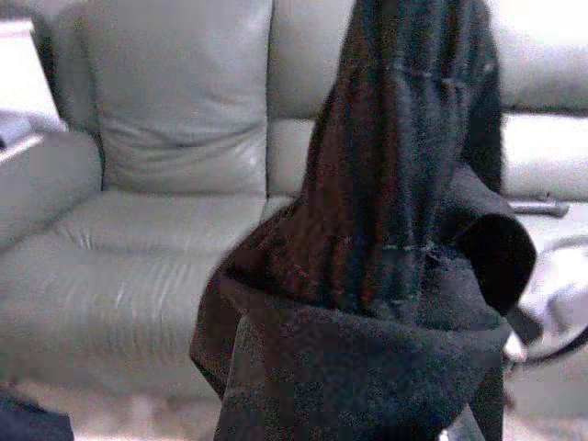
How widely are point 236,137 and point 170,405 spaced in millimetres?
754

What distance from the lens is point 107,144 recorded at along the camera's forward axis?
106.8 centimetres

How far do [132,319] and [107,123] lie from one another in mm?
617

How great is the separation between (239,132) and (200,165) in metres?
0.150

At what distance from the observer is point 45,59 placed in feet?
3.494

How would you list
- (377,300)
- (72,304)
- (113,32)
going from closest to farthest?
(377,300)
(72,304)
(113,32)

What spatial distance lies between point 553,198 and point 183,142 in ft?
3.514

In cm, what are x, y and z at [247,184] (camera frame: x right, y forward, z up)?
(-14.4, 110.7, 10.6)

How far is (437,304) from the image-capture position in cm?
6.8

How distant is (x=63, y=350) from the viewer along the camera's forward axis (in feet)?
2.458

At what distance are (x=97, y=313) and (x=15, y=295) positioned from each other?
0.179 metres

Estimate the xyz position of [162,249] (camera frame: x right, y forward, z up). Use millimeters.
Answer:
(-313, 868, -70)

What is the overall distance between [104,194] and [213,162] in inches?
12.86

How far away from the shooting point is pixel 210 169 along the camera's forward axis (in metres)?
1.076

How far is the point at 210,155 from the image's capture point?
3.522 ft

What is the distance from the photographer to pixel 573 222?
0.981 m

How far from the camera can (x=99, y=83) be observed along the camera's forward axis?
1029mm

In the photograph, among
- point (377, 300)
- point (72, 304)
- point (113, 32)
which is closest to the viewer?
point (377, 300)

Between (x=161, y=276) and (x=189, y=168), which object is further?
(x=189, y=168)

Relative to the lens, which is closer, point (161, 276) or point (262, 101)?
point (161, 276)

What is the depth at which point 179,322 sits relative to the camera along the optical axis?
2.348 ft

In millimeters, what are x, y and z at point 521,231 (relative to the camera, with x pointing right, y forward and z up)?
(60, 98, -3)

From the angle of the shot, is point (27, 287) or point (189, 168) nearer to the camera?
point (27, 287)
